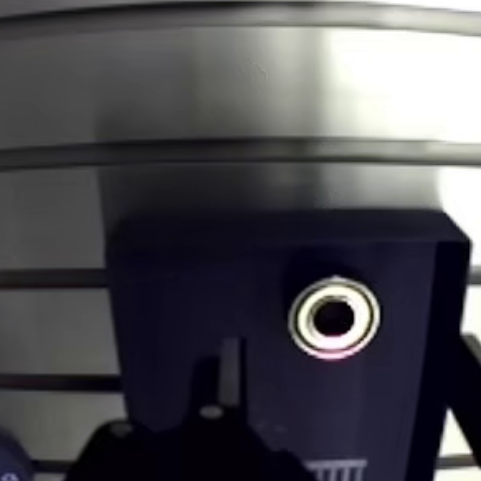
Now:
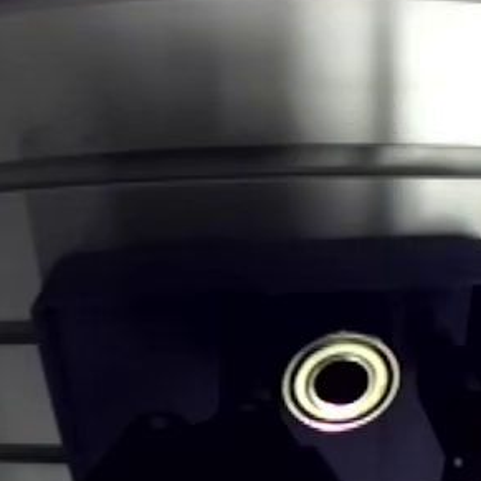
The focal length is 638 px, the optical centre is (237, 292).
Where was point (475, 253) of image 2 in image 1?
[434, 220]
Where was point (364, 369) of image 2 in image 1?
[351, 308]
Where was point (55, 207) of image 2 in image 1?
[121, 180]
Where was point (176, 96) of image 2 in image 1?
[216, 99]
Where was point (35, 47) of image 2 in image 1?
[112, 58]
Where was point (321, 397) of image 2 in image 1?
[318, 330]
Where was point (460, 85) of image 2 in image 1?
[428, 95]
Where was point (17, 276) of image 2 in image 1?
[86, 233]
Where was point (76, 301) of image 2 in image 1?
[140, 247]
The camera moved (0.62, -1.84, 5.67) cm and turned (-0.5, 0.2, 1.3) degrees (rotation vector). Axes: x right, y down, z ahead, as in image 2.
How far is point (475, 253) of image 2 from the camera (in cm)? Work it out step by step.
Match in image 1: (434, 220)
Lens distortion: too large to triangulate
Depth by eye ~ 16.5 cm
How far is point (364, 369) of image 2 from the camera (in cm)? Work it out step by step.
Match in image 1: (351, 308)
Lens distortion: small
Without the rotation = (351, 308) rotated by (0.5, -0.2, -1.3) degrees = (349, 300)
Disparity in y = 300 - 369 = -69 px
Pixels from centre = 300 - 292 = 8 px
Depth = (focal length * move down - pixels from centre * move ahead) / disparity = (638 * (-1.84) - 8 * 5.67) / (-69) = (-1173.92 - 45.36) / (-69) = -1219.28 / (-69) = 17.7 cm
